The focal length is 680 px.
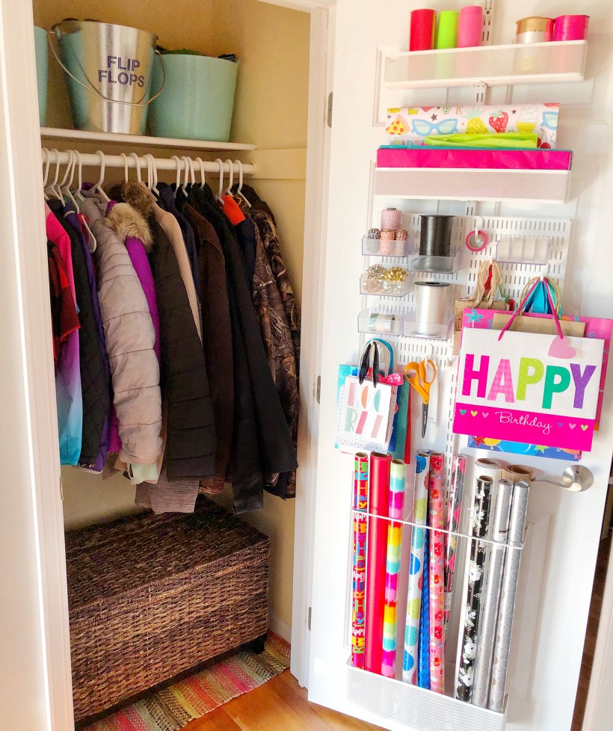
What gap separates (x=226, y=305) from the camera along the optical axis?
1.99 meters

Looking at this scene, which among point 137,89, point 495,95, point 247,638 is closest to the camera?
point 495,95

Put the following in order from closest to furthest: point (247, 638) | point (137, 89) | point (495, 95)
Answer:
point (495, 95), point (137, 89), point (247, 638)

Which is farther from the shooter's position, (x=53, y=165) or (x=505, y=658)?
(x=53, y=165)

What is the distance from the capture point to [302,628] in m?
2.27

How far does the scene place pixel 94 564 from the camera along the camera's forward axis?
222 centimetres

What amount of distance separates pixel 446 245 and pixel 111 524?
161 centimetres

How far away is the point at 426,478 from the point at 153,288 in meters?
0.89

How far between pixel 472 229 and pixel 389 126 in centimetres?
32

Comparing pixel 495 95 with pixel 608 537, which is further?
pixel 608 537

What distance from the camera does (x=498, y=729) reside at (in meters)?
1.76

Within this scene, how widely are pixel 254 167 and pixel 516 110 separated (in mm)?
1009

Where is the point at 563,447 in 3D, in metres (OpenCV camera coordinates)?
(0.59, 0.19, 1.56)

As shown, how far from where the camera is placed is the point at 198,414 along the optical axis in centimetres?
184

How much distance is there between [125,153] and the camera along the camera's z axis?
7.53 ft

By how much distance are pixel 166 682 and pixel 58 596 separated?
83 centimetres

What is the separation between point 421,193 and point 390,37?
16.5 inches

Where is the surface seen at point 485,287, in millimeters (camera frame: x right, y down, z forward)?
(431, -188, 1641)

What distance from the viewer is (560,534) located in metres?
1.70

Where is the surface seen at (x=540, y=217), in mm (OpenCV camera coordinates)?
(547, -346, 1598)

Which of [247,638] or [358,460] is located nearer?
[358,460]

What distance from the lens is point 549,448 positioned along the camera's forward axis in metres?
1.63

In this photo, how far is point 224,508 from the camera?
2643mm
